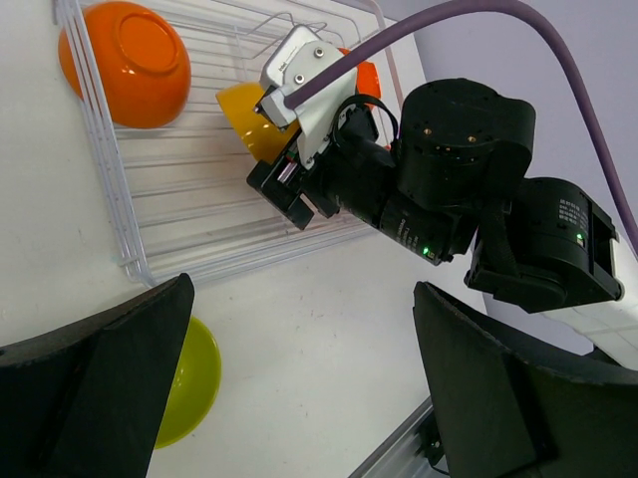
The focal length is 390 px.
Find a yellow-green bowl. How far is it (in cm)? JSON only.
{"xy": [197, 373], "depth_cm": 36.8}
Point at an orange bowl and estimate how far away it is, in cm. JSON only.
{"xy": [141, 54], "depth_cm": 33.0}
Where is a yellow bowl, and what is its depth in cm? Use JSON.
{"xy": [260, 134], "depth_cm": 35.5}
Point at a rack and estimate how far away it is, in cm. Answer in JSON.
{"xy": [186, 214], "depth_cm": 41.6}
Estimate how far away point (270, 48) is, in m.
0.537
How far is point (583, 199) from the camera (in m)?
0.248
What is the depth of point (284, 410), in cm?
46.2
